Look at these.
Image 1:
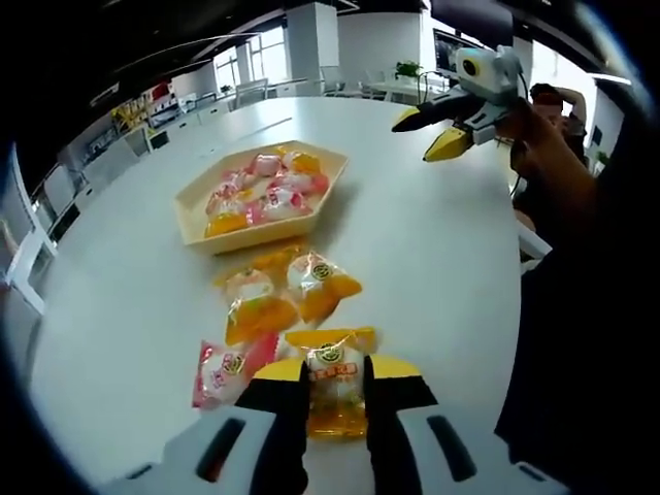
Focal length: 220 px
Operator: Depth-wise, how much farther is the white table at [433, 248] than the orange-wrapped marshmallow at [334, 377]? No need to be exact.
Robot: approximately 9 centimetres
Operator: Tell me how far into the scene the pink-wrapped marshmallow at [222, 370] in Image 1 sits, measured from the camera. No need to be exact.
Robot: approximately 10 centimetres
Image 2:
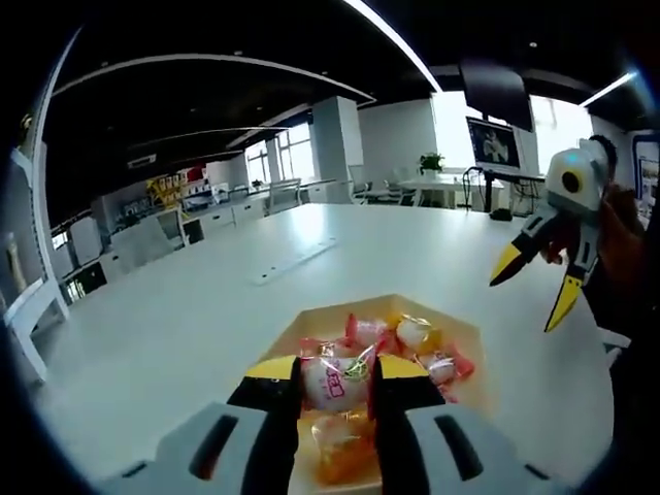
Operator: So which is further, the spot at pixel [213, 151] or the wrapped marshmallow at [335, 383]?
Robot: the spot at pixel [213, 151]
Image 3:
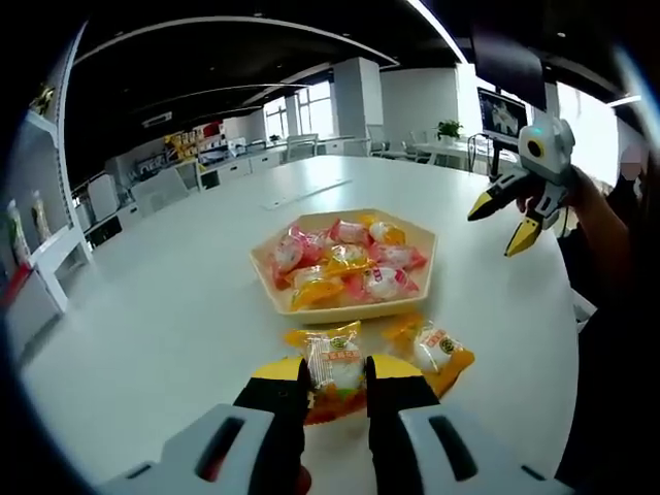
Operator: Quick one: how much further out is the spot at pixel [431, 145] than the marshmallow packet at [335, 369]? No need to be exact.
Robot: approximately 204 centimetres
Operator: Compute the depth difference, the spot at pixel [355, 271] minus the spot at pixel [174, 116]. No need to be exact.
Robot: approximately -358 centimetres
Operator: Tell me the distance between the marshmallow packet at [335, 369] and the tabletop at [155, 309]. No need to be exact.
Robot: approximately 26 centimetres
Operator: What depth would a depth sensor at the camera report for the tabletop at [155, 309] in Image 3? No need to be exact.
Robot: approximately 21 centimetres
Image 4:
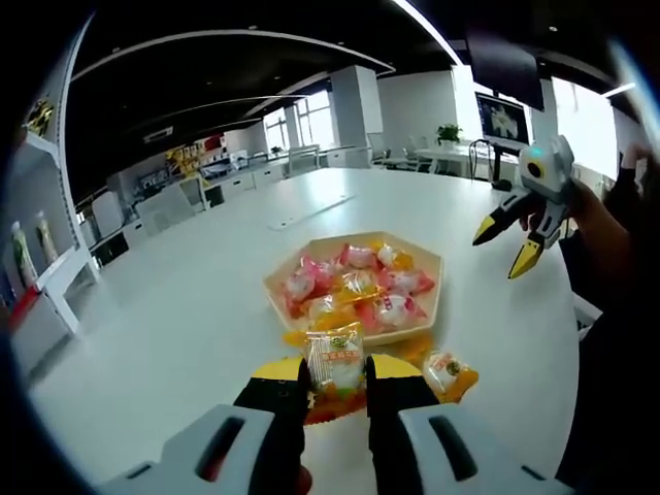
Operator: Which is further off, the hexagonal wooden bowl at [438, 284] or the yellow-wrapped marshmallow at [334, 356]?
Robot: the hexagonal wooden bowl
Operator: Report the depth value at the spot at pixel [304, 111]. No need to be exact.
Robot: approximately 518 centimetres
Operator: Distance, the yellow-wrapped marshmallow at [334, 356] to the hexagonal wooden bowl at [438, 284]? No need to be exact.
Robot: approximately 14 centimetres
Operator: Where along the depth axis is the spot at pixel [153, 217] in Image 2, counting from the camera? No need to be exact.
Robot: approximately 112 centimetres
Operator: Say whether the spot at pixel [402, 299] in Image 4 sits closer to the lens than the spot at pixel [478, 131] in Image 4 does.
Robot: yes
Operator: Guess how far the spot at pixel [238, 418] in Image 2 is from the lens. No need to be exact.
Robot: approximately 5 centimetres
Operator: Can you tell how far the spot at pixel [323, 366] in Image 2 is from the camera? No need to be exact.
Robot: approximately 10 centimetres
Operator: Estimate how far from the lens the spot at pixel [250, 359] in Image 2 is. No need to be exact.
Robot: approximately 21 centimetres
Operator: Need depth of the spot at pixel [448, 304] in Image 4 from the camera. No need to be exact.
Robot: approximately 22 centimetres
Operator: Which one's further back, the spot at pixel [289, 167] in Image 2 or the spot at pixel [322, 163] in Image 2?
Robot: the spot at pixel [289, 167] in Image 2
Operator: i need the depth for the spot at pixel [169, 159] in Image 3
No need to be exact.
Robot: approximately 391 centimetres
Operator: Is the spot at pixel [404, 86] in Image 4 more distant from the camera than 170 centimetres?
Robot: yes
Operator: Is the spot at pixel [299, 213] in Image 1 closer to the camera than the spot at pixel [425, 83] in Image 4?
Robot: yes
